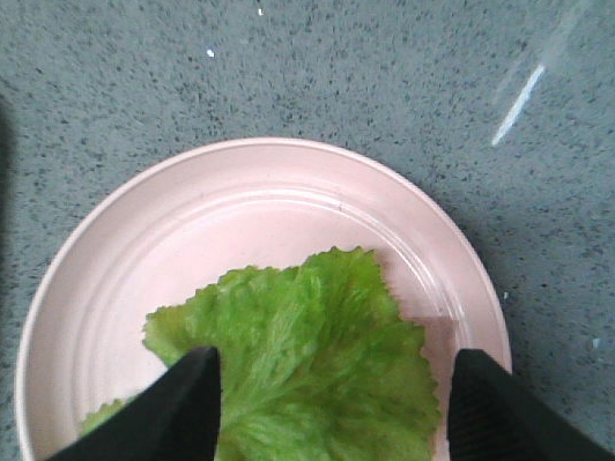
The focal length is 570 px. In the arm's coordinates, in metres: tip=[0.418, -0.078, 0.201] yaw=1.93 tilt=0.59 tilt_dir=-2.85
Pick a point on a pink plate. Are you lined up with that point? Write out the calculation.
Pink plate: pixel (222, 207)
Where the gripper would land: (320, 383)
Gap right in the image ≈ -0.047 m
Gap up in the image ≈ 0.079 m
Image right, in the arm's axes = (cos(yaw), sin(yaw)) = (cos(1.93), sin(1.93)) = (-0.352, 0.936)
Image up, in the arm's axes = (-sin(yaw), cos(yaw)) = (-0.936, -0.352)
Move = gap right × image right + gap up × image up = -0.047 × (-0.352, 0.936) + 0.079 × (-0.936, -0.352) = (-0.057, -0.072) m
New position = tip + move = (0.418, -0.078) + (-0.057, -0.072) = (0.361, -0.150) m
Distance to move = √((-0.057)² + (-0.072)²) = 0.092 m
Lined up (within 0.02 m)? 0.092 ≥ 0.02, so no
